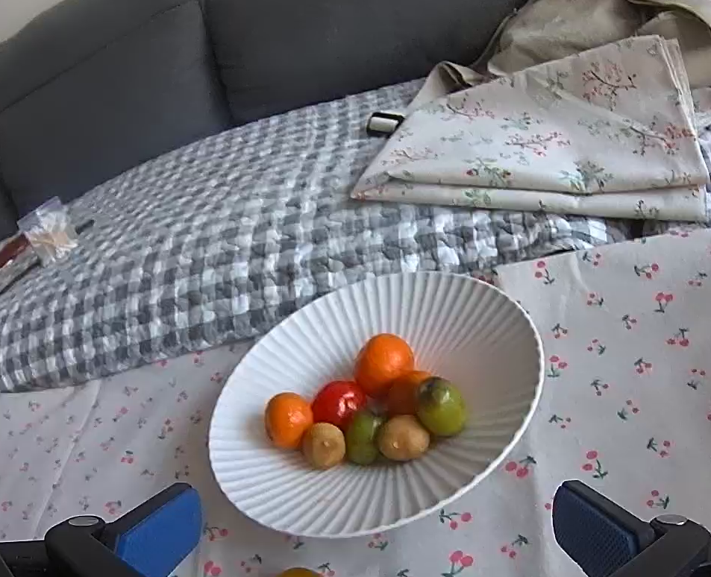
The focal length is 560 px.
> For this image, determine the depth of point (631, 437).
27.5 cm
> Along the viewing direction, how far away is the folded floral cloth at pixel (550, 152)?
46.5 cm
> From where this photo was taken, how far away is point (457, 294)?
38.0 cm
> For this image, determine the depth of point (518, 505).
27.4 cm
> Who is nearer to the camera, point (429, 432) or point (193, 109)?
point (429, 432)
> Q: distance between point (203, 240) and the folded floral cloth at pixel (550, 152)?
34.0 cm
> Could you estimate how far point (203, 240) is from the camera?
54.4 cm
